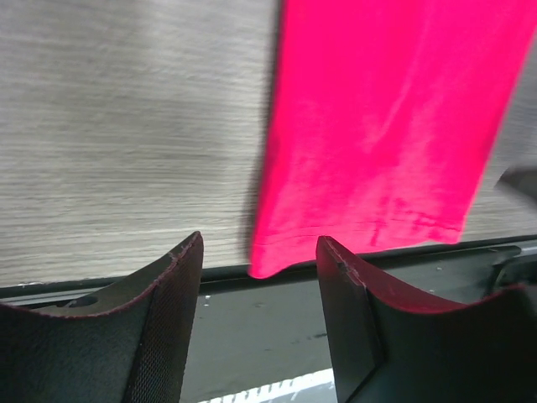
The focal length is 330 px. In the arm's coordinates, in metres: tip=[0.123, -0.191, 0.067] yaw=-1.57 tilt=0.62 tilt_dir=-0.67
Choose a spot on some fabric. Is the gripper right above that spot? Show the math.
Fabric: at (394, 88)
Spot straight below the gripper: (223, 198)
Offset right in the picture ≈ 0.115 m
Offset up in the picture ≈ 0.061 m
Picture right, in the arm's axes = (cos(yaw), sin(yaw)) = (cos(-1.57), sin(-1.57)) = (0.001, -1.000)
Picture up, in the arm's axes = (-sin(yaw), cos(yaw)) = (1.000, 0.001)
Move = offset right × picture right + offset up × picture up = 0.115 × (0.001, -1.000) + 0.061 × (1.000, 0.001) = (0.061, -0.115) m
Target = tip + move = (0.123, -0.191) + (0.061, -0.115) = (0.184, -0.306) m
Length of the move = √(0.061² + (-0.115)²) = 0.130 m
Lined up (within 0.02 m)? 0.130 ≥ 0.02, so no
